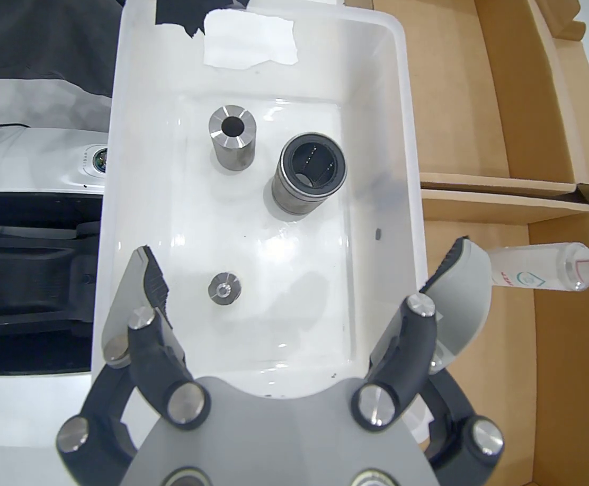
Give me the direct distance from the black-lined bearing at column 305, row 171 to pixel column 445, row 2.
34 centimeters

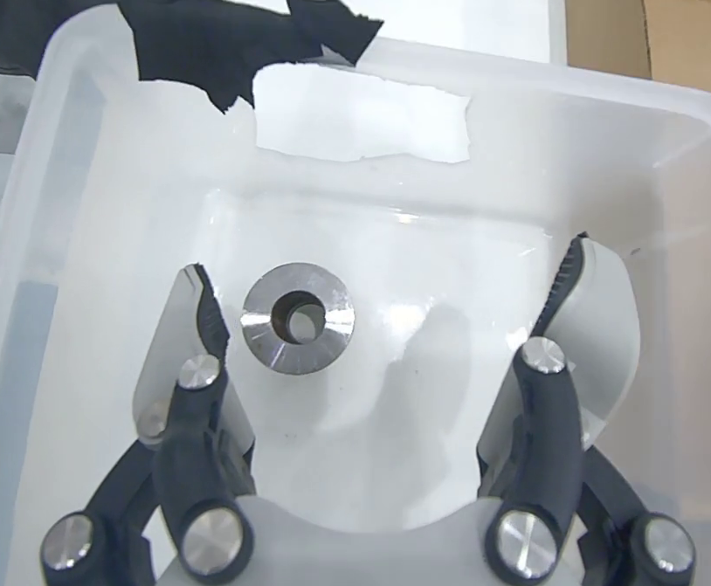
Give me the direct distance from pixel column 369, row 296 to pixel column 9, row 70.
40 centimeters

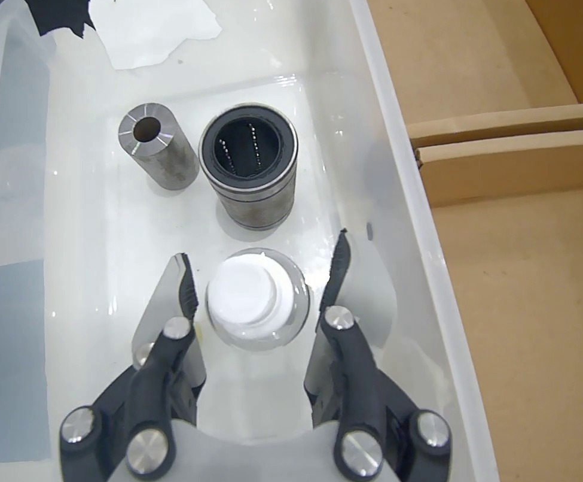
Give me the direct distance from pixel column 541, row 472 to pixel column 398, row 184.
21 centimeters

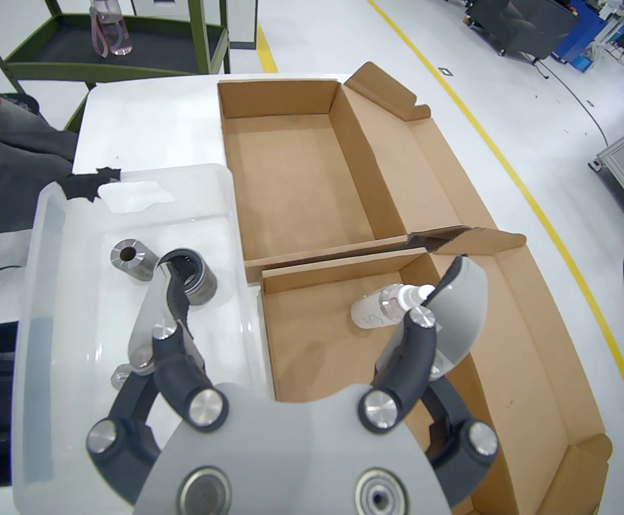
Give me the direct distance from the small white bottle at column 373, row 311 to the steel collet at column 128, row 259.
29 centimeters

